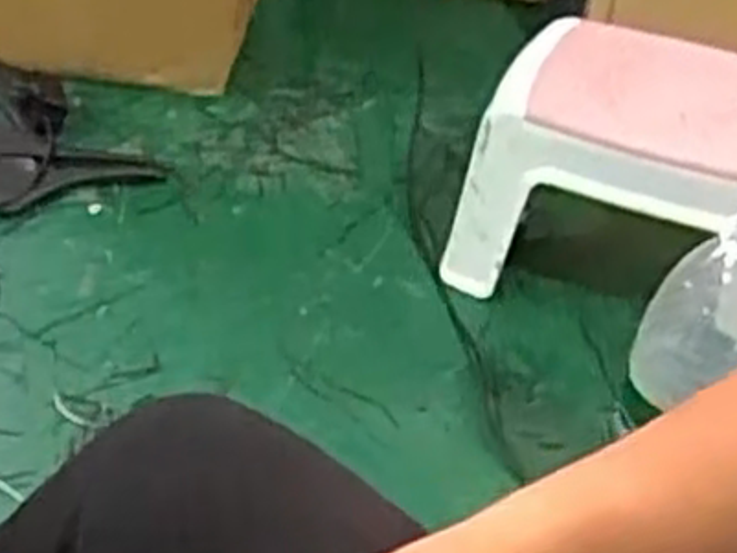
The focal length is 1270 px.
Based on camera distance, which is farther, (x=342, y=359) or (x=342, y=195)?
(x=342, y=195)

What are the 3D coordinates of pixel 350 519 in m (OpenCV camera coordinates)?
(-0.008, 0.098, 0.520)

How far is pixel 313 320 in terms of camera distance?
3.874ft

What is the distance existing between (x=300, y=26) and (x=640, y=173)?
613 mm

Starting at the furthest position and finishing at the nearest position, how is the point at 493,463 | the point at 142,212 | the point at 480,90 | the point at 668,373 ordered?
the point at 480,90, the point at 142,212, the point at 493,463, the point at 668,373

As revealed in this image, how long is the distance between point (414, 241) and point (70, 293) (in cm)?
35.6

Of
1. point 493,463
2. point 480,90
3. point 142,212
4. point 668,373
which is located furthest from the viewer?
point 480,90

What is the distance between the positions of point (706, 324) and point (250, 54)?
0.779 meters

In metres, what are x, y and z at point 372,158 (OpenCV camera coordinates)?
(0.003, -0.128, 1.381)

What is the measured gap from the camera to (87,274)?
1.200 metres

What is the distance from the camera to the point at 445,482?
107.3 centimetres

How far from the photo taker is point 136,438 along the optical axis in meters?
0.515

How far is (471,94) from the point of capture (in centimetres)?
144.4

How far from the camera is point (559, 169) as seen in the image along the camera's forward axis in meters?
1.129

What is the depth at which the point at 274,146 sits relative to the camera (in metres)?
1.387

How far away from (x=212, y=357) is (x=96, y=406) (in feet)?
0.387

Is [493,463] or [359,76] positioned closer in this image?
[493,463]

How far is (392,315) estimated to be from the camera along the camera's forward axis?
120.4cm

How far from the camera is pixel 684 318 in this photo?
2.985ft

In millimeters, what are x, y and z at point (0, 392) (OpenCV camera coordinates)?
(-320, 101, 1082)

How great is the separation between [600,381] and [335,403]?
234 mm

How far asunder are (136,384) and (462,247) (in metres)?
0.335

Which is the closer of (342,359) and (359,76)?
(342,359)
